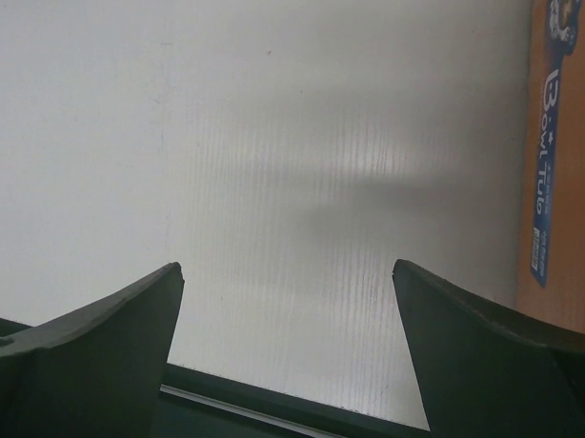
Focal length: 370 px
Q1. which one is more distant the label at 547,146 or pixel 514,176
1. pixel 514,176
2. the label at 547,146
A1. 1

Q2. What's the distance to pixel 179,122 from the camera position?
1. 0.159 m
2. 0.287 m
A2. 2

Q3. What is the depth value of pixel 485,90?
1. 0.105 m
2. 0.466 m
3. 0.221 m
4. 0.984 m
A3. 3

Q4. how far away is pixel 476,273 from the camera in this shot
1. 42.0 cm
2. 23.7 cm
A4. 2

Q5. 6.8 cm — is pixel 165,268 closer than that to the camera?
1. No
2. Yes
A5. 1

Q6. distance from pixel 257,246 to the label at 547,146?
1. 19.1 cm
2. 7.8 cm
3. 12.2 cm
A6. 1

